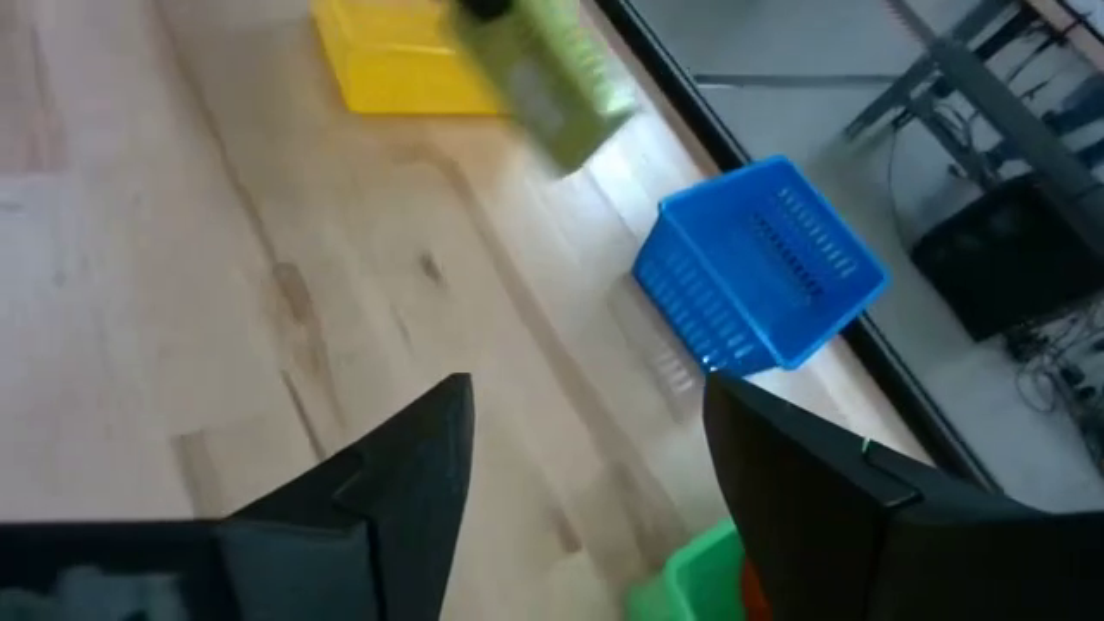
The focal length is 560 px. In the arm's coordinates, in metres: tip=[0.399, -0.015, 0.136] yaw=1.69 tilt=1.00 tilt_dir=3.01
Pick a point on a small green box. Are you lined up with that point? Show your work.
Small green box: pixel (711, 587)
Spot straight below the gripper: (439, 547)
Offset right in the image ≈ 0.132 m
Offset up in the image ≈ -0.008 m
Image right, in the arm's axes = (cos(yaw), sin(yaw)) = (cos(1.69), sin(1.69)) = (-0.119, 0.993)
Image up, in the arm's axes = (-sin(yaw), cos(yaw)) = (-0.993, -0.119)
Move = offset right × image right + offset up × image up = 0.132 × (-0.119, 0.993) + (-0.008) × (-0.993, -0.119) = (-0.008, 0.132) m
Target = tip + move = (0.399, -0.015) + (-0.008, 0.132) = (0.391, 0.117) m
Distance to move = √((-0.008)² + 0.132²) = 0.132 m
Lined up (within 0.02 m)? 0.132 ≥ 0.02, so no
